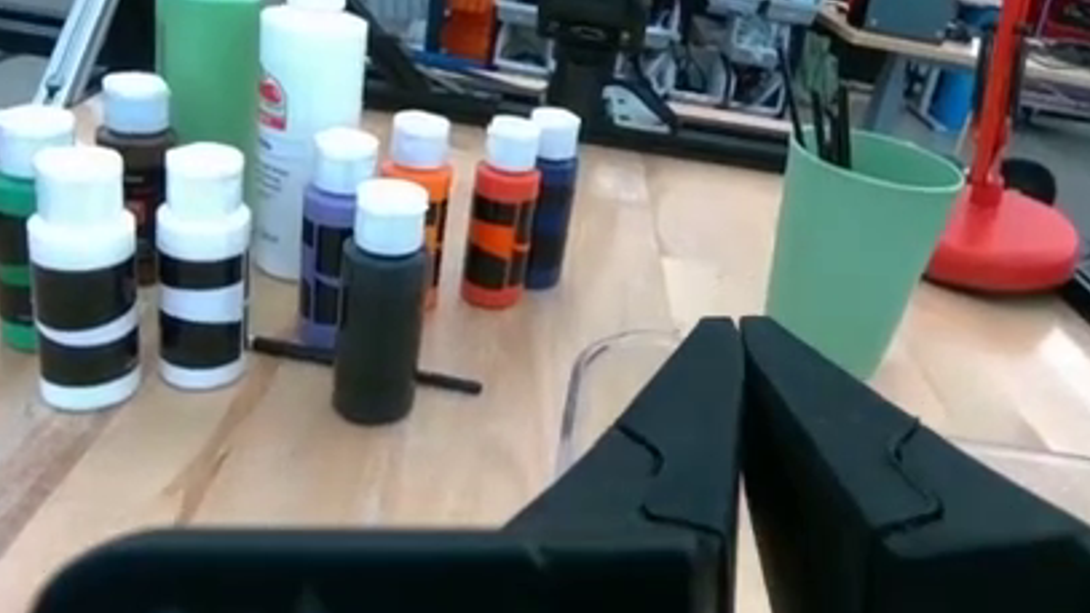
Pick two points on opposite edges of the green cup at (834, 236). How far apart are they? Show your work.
Actual span ≈ 7.3 cm
Edge pixels: (780, 212), (919, 275)
Span in the image = √((919 - 780)² + (275 - 212)²) = 153 px
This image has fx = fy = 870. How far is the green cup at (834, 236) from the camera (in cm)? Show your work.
Distance from the camera = focal length × actual span / span in the image = 870 × 7.3 / 153 = 41.5 cm
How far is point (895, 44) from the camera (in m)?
2.168
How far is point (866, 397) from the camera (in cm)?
8.1
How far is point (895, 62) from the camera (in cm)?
237.4
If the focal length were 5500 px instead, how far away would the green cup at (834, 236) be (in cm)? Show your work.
Distance from the camera = focal length × actual span / span in the image = 5500 × 7.3 / 153 = 262.4 cm
